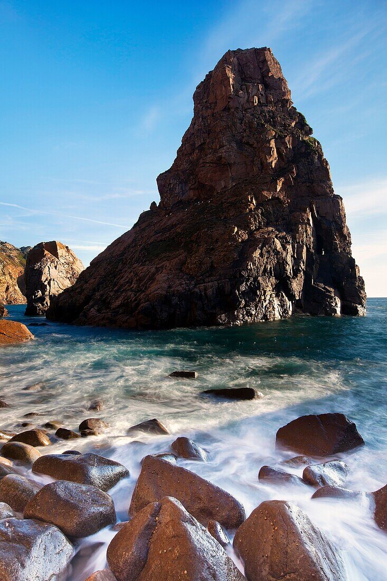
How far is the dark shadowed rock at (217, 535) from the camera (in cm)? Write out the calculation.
Edges: (208, 521), (228, 545)
Real span ≈ 37.8 cm
Span in the image = √((228 − 208)² + (545 − 521)²) = 31 px
Focal length ≈ 290 px
Depth = focal length × real span / span in the image = 290 × 37.8 / 31 = 353.6 cm
